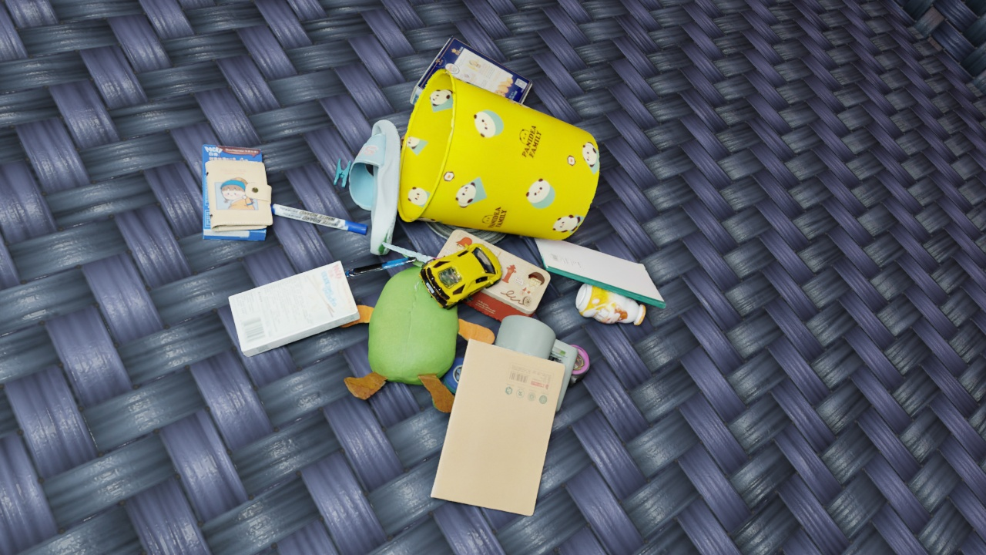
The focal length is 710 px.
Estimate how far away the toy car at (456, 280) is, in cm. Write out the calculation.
Edge pixels: (428, 291), (494, 255)
Physical span ~ 10.7 cm
Span in pixels = sqrt((494 - 428)**2 + (291 - 255)**2) = 75 px
Distance from the camera = focal length * physical span / span in pixels = 710 * 10.7 / 75 = 101.3 cm
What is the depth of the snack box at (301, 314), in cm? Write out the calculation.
Edge pixels: (235, 328), (350, 289)
Physical span ~ 16.4 cm
Span in pixels = sqrt((350 - 235)**2 + (328 - 289)**2) = 121 px
Distance from the camera = focal length * physical span / span in pixels = 710 * 16.4 / 121 = 96.2 cm
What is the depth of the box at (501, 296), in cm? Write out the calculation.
Edge pixels: (438, 252), (539, 303)
Physical span ~ 17.5 cm
Span in pixels = sqrt((539 - 438)**2 + (303 - 252)**2) = 113 px
Distance from the camera = focal length * physical span / span in pixels = 710 * 17.5 / 113 = 110.0 cm
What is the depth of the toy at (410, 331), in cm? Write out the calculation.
Edge pixels: (446, 256), (446, 413)
Physical span ~ 21.8 cm
Span in pixels = 413 - 256 = 157 px
Distance from the camera = focal length * physical span / span in pixels = 710 * 21.8 / 157 = 98.6 cm
